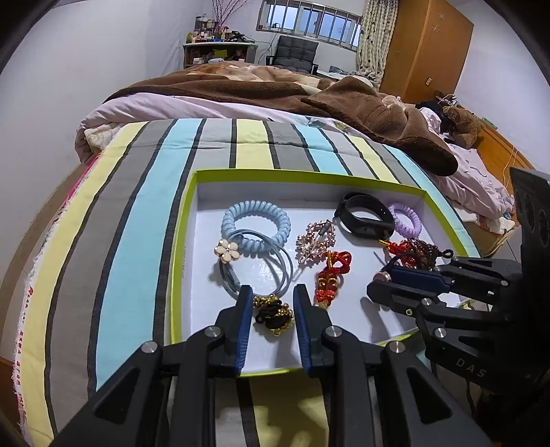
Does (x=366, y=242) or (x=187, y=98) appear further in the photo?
(x=187, y=98)

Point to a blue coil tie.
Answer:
[256,206]

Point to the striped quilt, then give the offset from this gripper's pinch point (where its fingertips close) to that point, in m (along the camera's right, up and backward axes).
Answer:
(138,213), offset (-0.122, 0.056, -0.035)

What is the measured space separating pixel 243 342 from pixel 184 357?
28 mm

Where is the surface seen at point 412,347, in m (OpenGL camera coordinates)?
(0.114, -0.090, -0.126)

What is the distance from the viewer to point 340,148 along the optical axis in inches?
12.01

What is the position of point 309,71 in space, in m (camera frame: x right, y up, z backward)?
(0.408, 1.778, -1.739)

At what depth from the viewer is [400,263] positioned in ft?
0.551

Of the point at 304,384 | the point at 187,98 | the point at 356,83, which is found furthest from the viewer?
the point at 356,83

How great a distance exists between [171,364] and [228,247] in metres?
0.087

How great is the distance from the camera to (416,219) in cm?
21.8

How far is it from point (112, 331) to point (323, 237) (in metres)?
0.180

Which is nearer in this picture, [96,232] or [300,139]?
[96,232]

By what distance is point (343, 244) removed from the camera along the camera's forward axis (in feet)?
0.586

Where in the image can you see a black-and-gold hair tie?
(273, 315)

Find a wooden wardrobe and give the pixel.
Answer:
(433, 45)

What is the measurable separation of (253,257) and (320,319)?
0.261ft

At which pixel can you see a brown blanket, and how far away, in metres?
[275,89], 0.585 metres

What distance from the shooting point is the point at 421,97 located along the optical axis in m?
1.264

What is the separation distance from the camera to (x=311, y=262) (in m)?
0.161

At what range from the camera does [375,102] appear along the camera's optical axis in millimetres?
547

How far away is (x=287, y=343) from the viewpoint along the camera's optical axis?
0.121 m

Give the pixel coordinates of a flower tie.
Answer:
[227, 251]
